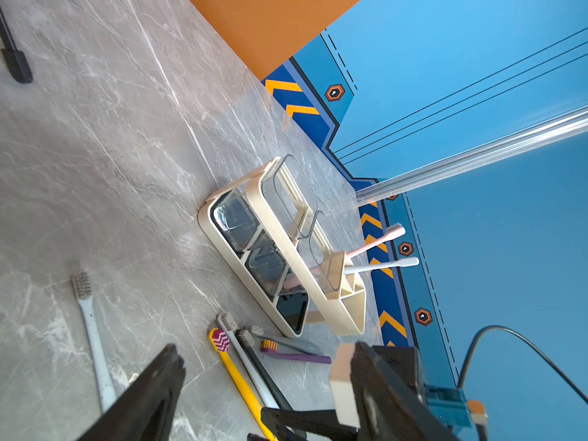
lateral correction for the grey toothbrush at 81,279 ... left
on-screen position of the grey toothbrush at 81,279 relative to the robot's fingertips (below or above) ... above
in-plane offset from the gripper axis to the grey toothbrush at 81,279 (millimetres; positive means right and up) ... [-146, -40]
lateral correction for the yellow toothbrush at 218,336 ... left
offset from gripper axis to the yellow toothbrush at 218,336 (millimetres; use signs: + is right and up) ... [-52, -133]
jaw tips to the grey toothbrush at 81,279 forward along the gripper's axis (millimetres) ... 89
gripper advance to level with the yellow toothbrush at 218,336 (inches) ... 4.6
